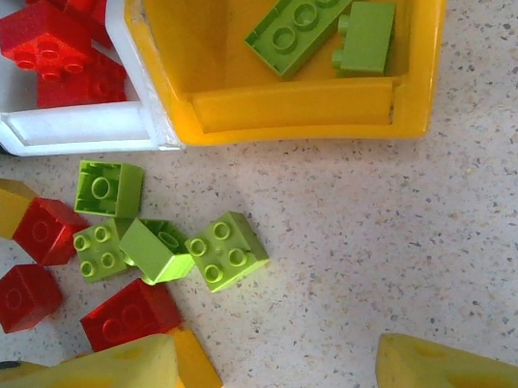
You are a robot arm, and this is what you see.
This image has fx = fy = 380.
**Sweeping left in the camera image, does the gripper travel away from or toward the green legos at pixel (365, 41)?**
away from

**Of the right or left border of the picture, which does the white bin at pixel (75, 123) sit away from?**
right

